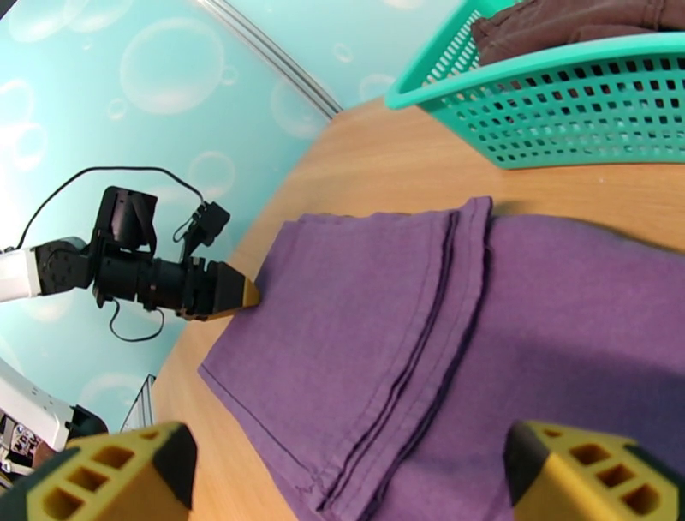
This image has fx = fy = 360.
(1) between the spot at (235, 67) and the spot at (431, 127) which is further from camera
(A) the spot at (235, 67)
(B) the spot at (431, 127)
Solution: (A)
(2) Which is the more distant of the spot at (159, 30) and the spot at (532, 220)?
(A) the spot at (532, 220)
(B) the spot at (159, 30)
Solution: (B)
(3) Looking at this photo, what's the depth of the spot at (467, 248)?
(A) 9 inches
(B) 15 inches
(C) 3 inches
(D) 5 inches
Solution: (A)
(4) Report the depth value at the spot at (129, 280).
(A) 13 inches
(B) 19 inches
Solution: (A)
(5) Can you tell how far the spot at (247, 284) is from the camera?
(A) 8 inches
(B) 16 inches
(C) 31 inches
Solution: (B)
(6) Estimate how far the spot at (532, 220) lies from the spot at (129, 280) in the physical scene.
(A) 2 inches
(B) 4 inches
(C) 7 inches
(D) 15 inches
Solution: (D)
